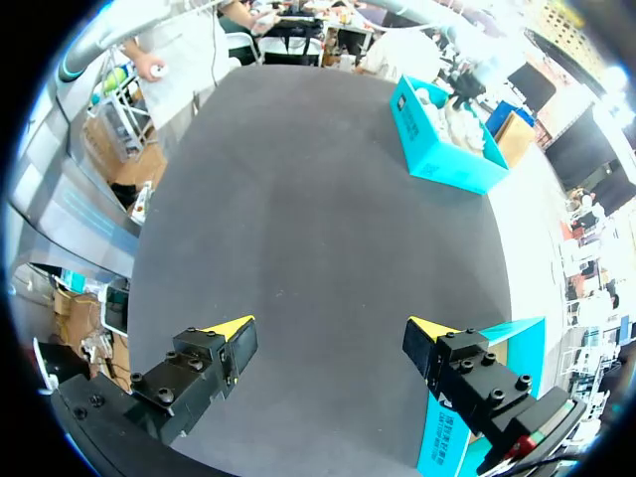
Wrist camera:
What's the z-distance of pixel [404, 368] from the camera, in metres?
About 0.339 m.
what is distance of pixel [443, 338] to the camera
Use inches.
The camera is 3.0 in from pixel [443, 338].
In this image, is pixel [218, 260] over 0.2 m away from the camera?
yep
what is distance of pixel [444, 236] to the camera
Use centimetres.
That's 45.6 cm.
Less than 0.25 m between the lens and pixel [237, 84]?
nope
